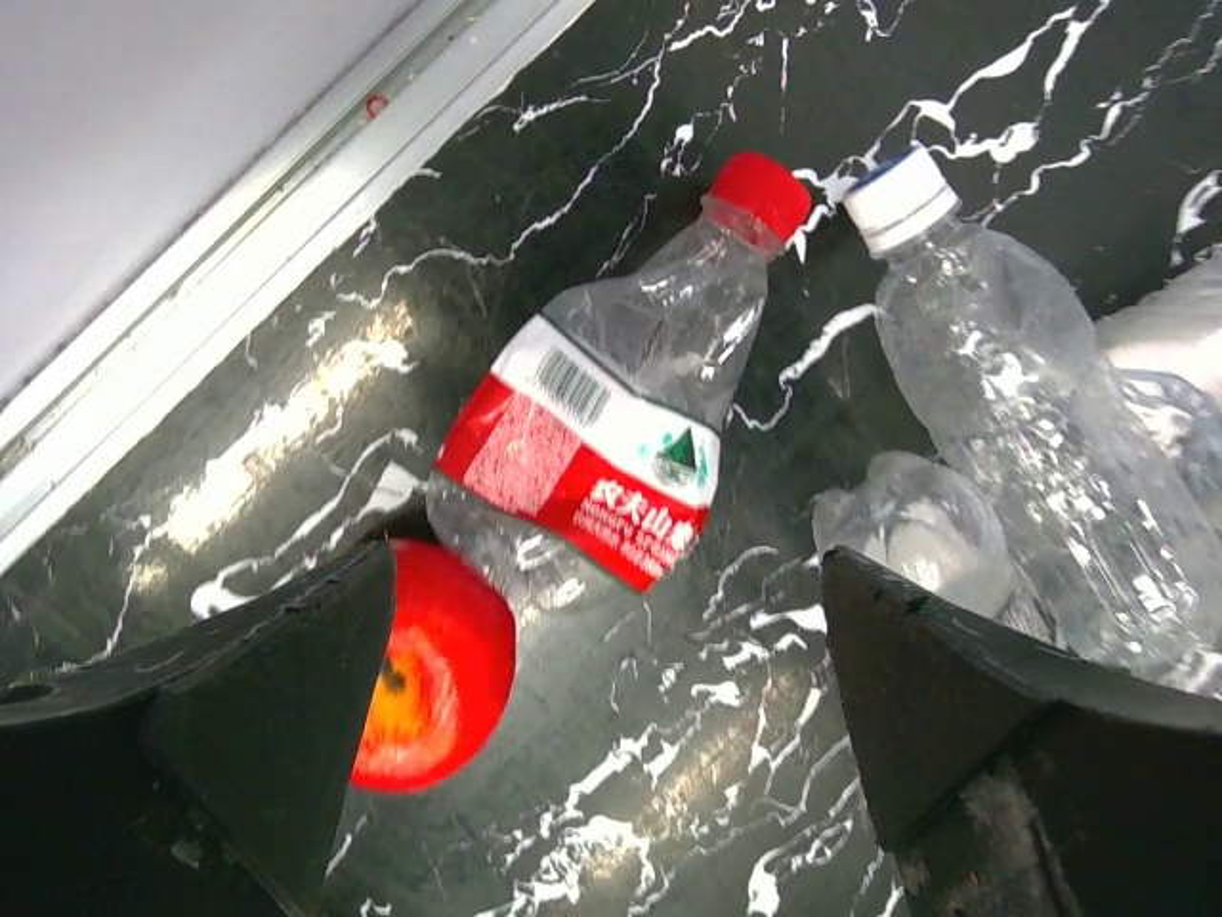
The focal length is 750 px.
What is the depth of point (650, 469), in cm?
24.2
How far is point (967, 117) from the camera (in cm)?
28.0
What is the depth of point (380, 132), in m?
0.25
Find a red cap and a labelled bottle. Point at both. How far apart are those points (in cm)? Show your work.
Red cap: at (753, 182), depth ≈ 23.3 cm
Labelled bottle: at (575, 476), depth ≈ 24.7 cm
Difference across the image ≈ 10.8 cm
Depth difference = 24.7 - 23.3 = 1.4 cm
Total distance = √(difference across the image² + depth difference²) = √(10.8² + 1.4²) = 10.9 cm
